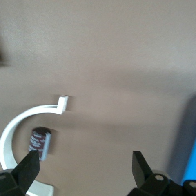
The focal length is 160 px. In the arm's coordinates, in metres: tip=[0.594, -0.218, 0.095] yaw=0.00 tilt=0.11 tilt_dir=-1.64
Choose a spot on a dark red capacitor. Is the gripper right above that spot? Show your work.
Dark red capacitor: pixel (40, 143)
Going straight down, the gripper lands at: (89, 125)
Error right in the image ≈ -0.075 m
Error up in the image ≈ -0.016 m
Image right, in the arm's axes = (cos(yaw), sin(yaw)) = (cos(0.00), sin(0.00)) = (1.000, 0.000)
Image up, in the arm's axes = (-sin(yaw), cos(yaw)) = (0.000, 1.000)
Move = error right × image right + error up × image up = -0.075 × (1.000, 0.000) + (-0.016) × (0.000, 1.000) = (-0.075, -0.016) m
Goal = tip + move = (0.594, -0.218) + (-0.075, -0.016) = (0.519, -0.234) m
Length of the move = √((-0.075)² + (-0.016)²) = 0.077 m
Lined up (within 0.02 m)? 0.077 ≥ 0.02, so no
